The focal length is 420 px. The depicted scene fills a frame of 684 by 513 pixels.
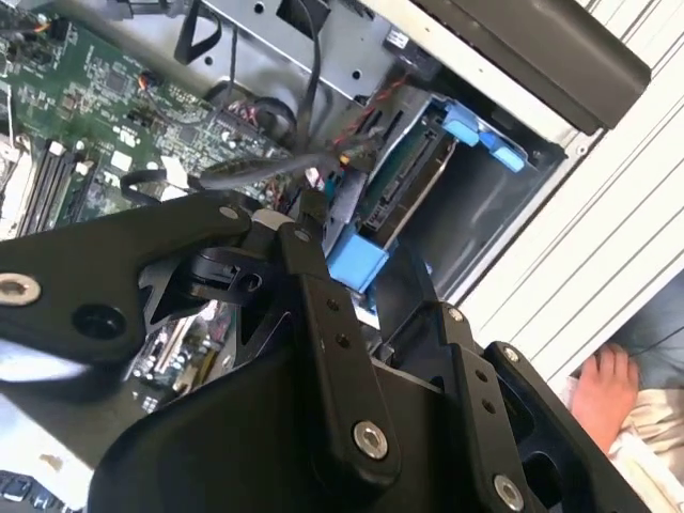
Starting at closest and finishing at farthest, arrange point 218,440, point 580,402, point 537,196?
1. point 218,440
2. point 537,196
3. point 580,402

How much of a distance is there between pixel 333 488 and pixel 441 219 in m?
0.23

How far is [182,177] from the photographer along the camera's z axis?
0.23 meters

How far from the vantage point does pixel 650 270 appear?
0.43 metres

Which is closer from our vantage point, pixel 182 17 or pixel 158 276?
pixel 158 276

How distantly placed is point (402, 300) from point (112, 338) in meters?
0.10

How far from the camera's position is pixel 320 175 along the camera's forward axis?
10.97 inches

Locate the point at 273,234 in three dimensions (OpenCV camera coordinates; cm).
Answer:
(-2.0, -0.6, 12.1)

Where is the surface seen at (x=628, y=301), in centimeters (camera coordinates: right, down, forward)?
(30.5, 4.9, 44.4)

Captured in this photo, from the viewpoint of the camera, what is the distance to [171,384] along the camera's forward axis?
41.6 cm

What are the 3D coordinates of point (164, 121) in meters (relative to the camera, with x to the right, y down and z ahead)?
(-0.133, -0.101, 0.315)

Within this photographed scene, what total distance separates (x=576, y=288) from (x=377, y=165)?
0.32 m

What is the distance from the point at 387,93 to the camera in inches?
9.69

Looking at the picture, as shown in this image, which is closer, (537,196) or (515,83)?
(515,83)

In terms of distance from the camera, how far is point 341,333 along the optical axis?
8.3cm

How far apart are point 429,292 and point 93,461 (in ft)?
0.33

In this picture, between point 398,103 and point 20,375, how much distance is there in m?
0.22

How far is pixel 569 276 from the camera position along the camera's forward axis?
0.42m

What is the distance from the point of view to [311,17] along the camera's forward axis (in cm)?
21.9

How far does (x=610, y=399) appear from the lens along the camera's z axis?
0.64m

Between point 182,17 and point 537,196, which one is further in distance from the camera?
point 182,17

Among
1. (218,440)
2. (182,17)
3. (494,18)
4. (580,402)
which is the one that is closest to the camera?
(218,440)

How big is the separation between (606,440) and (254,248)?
0.73 metres
